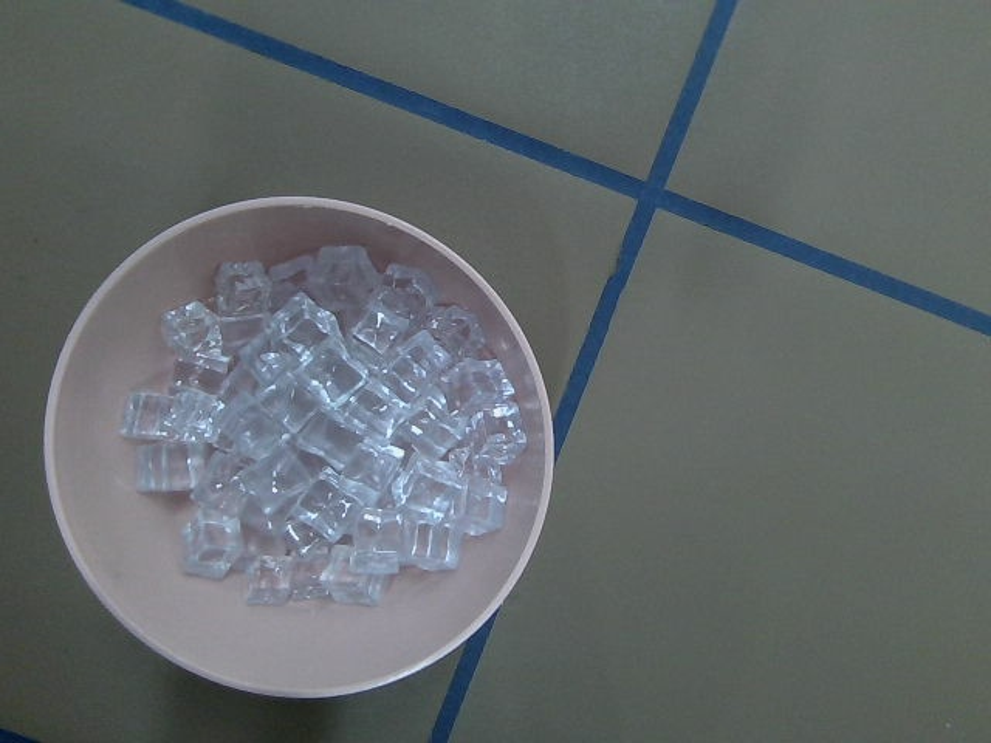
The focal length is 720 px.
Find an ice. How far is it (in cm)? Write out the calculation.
Position in the image: (146, 410)
Edges: (146, 392), (146, 440)
Apparent size = 440 − 392 = 48 px
Actual size ≈ 2.2 cm
Distance = focal length × actual size / apparent size = 720 × 2.2 / 48 = 33.0 cm
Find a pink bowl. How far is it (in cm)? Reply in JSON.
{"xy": [312, 649], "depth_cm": 32.3}
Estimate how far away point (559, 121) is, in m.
0.368
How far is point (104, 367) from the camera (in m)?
0.304
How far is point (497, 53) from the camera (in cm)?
36.5
